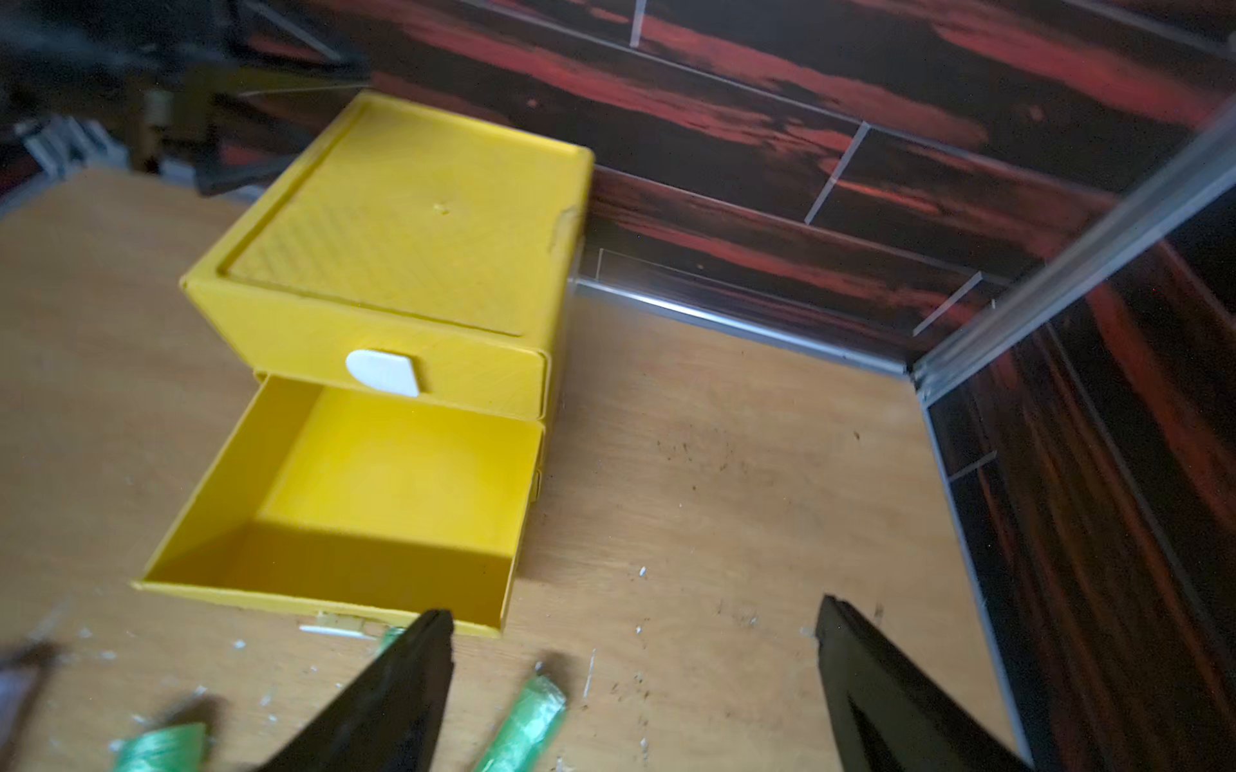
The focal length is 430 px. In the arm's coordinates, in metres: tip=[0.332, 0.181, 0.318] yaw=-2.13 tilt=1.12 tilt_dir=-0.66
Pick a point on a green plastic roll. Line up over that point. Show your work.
Green plastic roll: at (530, 727)
Where the gripper would land: (555, 700)
Error right in the picture ~ -0.016 m
Error up in the picture ~ -0.015 m
Picture right, in the arm's axes = (cos(yaw), sin(yaw)) = (cos(-2.13), sin(-2.13)) = (-0.531, -0.848)
Picture up, in the arm's axes = (-sin(yaw), cos(yaw)) = (0.848, -0.531)
Move = error right * picture right + error up * picture up = -0.016 * (-0.531, -0.848) + (-0.015) * (0.848, -0.531) = (-0.004, 0.022) m
Goal = tip + move = (0.332, 0.181) + (-0.004, 0.022) = (0.328, 0.203) m
Length of the move = sqrt((-0.004)**2 + 0.022**2) = 0.022 m
Lined up already (within 0.02 m)? 0.022 >= 0.02, so no
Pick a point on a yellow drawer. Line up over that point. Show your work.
Yellow drawer: at (405, 245)
Where the gripper would land: (555, 700)
Error right in the picture ~ -0.122 m
Error up in the picture ~ 0.202 m
Picture right, in the arm's axes = (cos(yaw), sin(yaw)) = (cos(-2.13), sin(-2.13)) = (-0.531, -0.848)
Picture up, in the arm's axes = (-sin(yaw), cos(yaw)) = (0.848, -0.531)
Move = error right * picture right + error up * picture up = -0.122 * (-0.531, -0.848) + 0.202 * (0.848, -0.531) = (0.236, -0.004) m
Goal = tip + move = (0.332, 0.181) + (0.236, -0.004) = (0.568, 0.177) m
Length of the move = sqrt(0.236**2 + (-0.004)**2) = 0.236 m
Lined up already (within 0.02 m)? 0.236 >= 0.02, so no
